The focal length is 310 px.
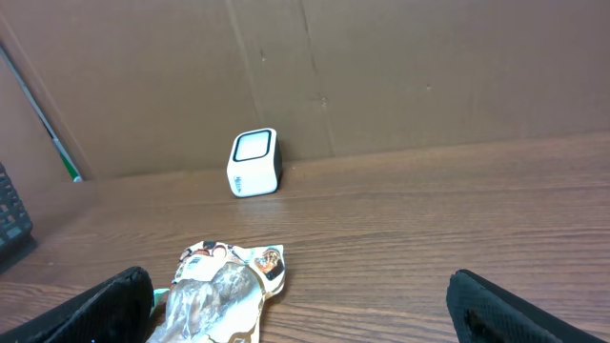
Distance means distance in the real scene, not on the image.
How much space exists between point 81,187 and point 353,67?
32.41 inches

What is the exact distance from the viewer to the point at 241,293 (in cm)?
33.3

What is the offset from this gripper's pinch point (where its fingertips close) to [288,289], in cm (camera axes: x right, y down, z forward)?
(-1.5, 9.8, 25.1)

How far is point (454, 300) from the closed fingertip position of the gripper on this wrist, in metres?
0.046

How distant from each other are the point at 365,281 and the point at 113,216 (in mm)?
550

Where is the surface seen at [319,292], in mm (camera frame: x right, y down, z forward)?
(19, 131, 329)

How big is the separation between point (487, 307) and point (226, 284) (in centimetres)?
30.4

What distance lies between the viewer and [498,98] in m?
0.514

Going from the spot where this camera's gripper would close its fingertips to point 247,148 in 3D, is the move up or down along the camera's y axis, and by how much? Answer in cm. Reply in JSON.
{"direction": "up", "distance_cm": 7.7}

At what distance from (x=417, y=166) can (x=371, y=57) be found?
0.207m

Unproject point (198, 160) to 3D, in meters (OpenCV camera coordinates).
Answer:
(-0.261, -0.024, 0.778)

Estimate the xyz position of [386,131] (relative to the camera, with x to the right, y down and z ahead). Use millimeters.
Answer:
(163, -74, 598)

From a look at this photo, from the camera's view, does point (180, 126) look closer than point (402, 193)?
No

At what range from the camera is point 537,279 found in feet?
0.927

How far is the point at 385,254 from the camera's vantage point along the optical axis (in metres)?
0.358

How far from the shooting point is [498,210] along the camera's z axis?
1.250 ft

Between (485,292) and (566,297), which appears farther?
(566,297)

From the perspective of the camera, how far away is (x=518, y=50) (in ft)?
1.561

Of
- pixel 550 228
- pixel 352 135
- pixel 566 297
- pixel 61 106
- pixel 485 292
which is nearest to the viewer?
pixel 485 292

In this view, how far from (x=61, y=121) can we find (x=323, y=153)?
2.527 ft

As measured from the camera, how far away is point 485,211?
0.383m

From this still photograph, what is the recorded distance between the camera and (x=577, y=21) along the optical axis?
1.442 feet

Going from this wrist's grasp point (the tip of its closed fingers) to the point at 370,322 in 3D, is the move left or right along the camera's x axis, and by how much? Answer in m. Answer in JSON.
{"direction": "right", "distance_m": 0.063}

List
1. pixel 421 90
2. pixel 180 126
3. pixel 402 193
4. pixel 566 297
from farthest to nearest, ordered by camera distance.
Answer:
1. pixel 180 126
2. pixel 421 90
3. pixel 402 193
4. pixel 566 297

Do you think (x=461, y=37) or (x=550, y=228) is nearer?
(x=550, y=228)

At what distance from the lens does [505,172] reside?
450mm

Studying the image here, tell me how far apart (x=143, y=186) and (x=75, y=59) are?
1.154ft
